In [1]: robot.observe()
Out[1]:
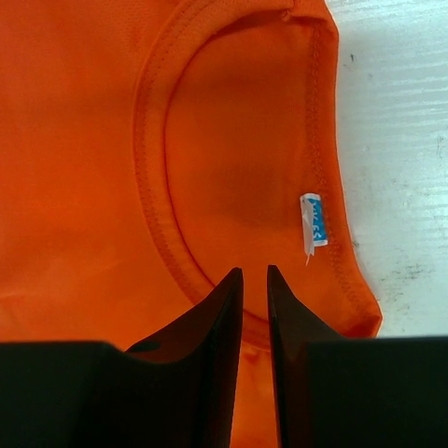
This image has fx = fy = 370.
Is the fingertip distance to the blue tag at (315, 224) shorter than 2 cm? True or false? false
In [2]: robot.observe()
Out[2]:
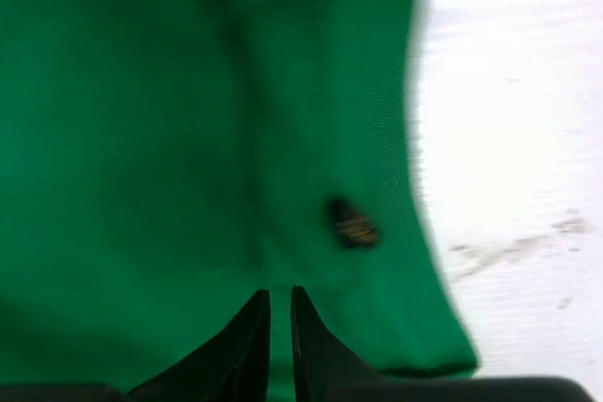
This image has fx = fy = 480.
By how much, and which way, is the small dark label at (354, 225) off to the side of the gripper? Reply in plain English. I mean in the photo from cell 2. Maybe 2.3 cm to the right.
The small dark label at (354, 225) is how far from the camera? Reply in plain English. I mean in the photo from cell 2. 14.3 cm or so.
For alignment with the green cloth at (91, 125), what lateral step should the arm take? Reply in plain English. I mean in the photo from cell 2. Something like 4.9 cm to the left.
